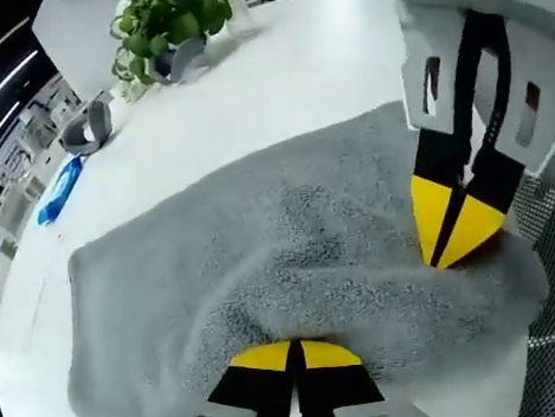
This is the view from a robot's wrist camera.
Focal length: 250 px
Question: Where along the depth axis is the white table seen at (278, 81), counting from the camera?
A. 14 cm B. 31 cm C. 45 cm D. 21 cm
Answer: B

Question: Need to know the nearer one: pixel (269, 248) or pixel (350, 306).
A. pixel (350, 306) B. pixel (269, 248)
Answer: A

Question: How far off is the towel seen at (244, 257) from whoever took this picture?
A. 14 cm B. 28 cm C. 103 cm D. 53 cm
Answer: A

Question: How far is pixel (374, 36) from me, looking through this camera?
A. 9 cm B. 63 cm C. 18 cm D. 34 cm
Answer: D

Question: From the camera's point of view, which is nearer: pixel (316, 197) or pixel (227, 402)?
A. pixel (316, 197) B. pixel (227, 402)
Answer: B

